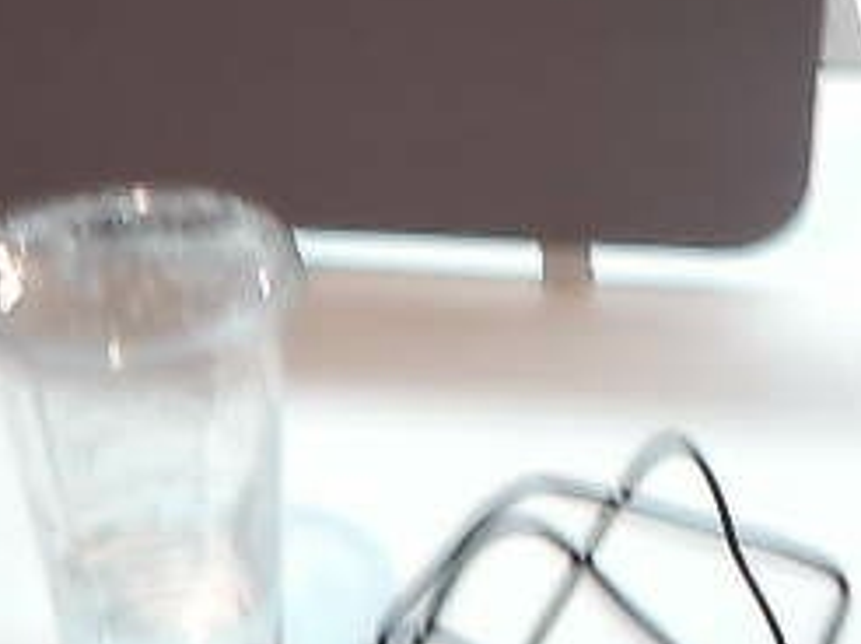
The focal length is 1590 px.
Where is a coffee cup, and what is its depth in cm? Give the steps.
Pixel: (145, 453)
Edge pixels: (19, 467), (281, 467)
Size in pixels = 281 - 19 = 262 px
Actual size ≈ 7.3 cm
Distance = focal length · actual size / size in pixels = 1590 · 7.3 / 262 = 44.3 cm
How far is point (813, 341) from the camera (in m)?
0.67
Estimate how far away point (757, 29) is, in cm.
64.6
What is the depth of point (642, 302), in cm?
70.9
